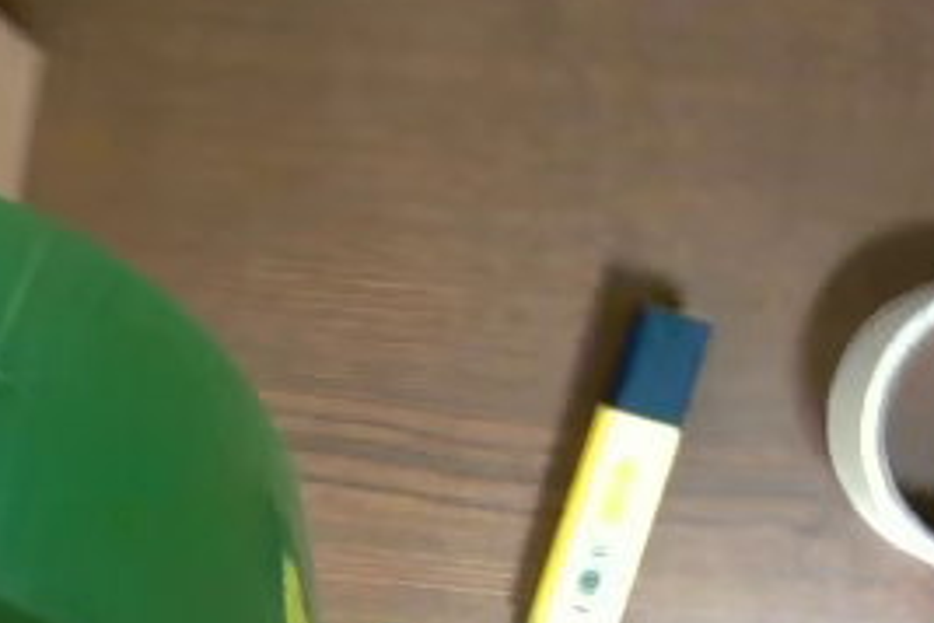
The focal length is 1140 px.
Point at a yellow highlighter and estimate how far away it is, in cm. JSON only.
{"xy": [613, 498], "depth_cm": 34.5}
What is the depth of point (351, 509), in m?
0.365
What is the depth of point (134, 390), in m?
0.085
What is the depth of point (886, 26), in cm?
35.7
